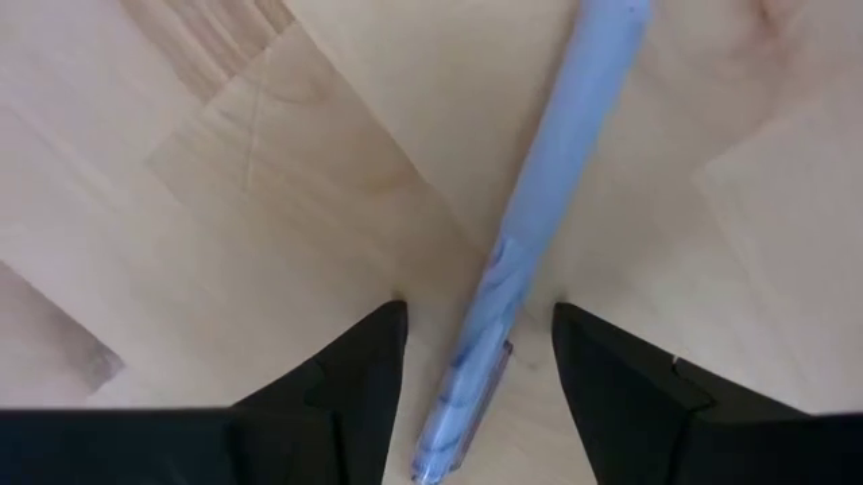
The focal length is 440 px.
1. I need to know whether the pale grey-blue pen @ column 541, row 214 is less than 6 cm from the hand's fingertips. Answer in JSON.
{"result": true}
